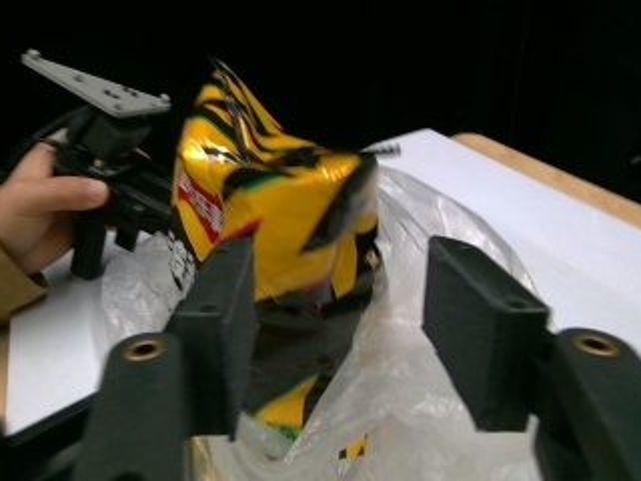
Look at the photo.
> Depth estimate for the spot at pixel column 417, row 135, please. (Unit: centimetres)
57.5
> Which of these is closer to the viewer: the spot at pixel column 613, row 27 or the spot at pixel column 237, row 211?
spot at pixel column 237, row 211
> Tell which is farther away: the spot at pixel column 523, row 423 or the spot at pixel column 219, row 105.
spot at pixel column 219, row 105
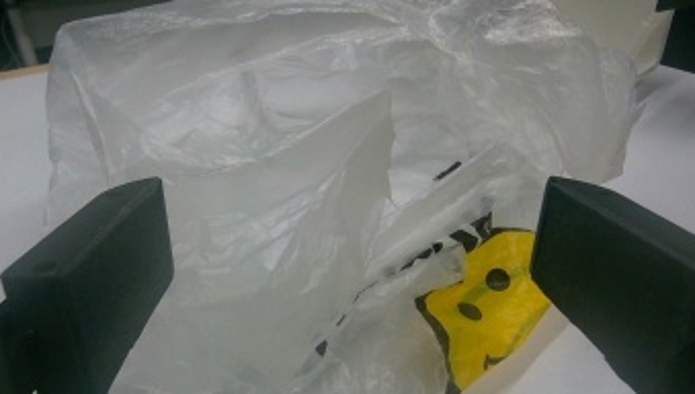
> Depth estimate for the spot at pixel column 650, row 208, please. (Unit: centimetres)
33.7
> Which of these is closer to the viewer: the spot at pixel column 66, row 202 or the spot at pixel column 335, row 368?
spot at pixel column 335, row 368
> Tell which is farther away: the spot at pixel column 464, row 374 or the spot at pixel column 255, row 364.
spot at pixel column 464, row 374
